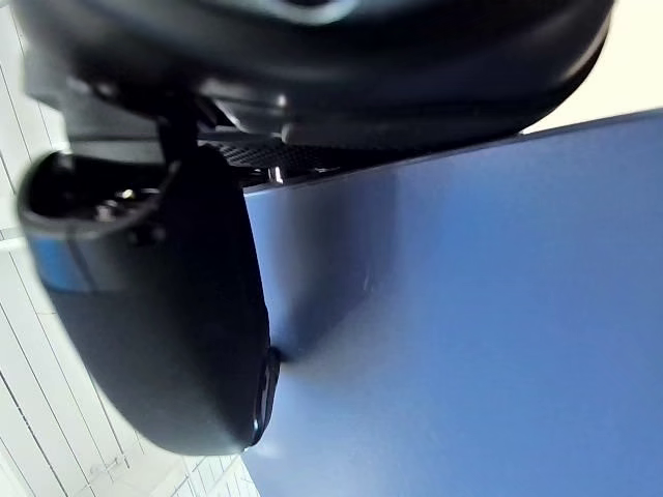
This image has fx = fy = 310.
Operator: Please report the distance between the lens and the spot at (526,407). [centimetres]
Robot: I'd say 6.8 cm.
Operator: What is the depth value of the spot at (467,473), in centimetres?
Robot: Around 8.3 cm.
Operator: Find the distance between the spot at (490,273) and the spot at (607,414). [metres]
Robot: I'd say 0.037 m.
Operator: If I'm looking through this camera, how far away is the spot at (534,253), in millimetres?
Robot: Somewhere near 57 mm.
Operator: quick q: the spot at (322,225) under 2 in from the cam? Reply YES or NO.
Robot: NO.
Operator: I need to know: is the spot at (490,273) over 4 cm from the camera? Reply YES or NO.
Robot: YES.
